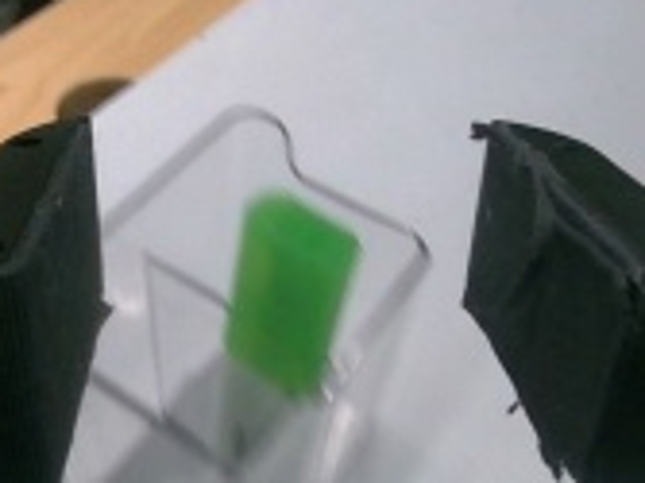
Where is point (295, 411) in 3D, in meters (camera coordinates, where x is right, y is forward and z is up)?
(-0.006, 0.177, -0.036)

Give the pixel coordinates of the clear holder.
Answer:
(187, 442)

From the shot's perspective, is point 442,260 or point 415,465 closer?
point 415,465

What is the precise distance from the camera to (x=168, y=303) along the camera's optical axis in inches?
8.61

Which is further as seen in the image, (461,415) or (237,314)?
(461,415)

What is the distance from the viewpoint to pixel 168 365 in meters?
0.233

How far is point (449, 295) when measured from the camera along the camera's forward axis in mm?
318

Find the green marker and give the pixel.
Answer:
(291, 287)

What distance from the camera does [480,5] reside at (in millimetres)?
451

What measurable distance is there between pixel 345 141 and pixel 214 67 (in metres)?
0.078

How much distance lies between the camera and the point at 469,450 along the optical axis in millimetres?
274

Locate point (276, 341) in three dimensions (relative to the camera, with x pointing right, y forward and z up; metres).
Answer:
(-0.010, 0.179, -0.022)

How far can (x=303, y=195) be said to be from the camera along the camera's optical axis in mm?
226

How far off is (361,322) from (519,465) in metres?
0.089

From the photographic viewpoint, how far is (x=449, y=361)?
29.8 centimetres

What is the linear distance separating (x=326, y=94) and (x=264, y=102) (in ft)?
0.095

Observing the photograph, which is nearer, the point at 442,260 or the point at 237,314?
the point at 237,314

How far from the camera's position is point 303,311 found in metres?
0.170

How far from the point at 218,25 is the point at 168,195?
235mm
